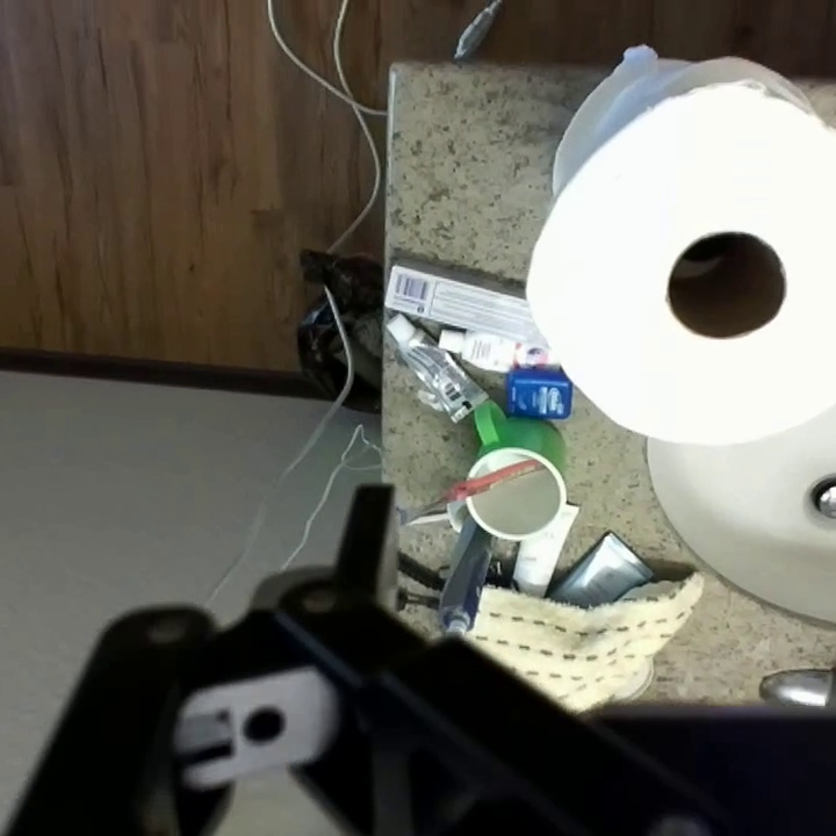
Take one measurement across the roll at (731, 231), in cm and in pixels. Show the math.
True span ≈ 12.6 cm
Endpoints: (585, 394), (826, 126)
Apparent span = sqrt((826 - 585)^2 + (394 - 126)^2) = 360 px
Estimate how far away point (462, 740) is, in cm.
8.3
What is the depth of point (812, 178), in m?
0.296
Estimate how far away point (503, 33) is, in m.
1.401
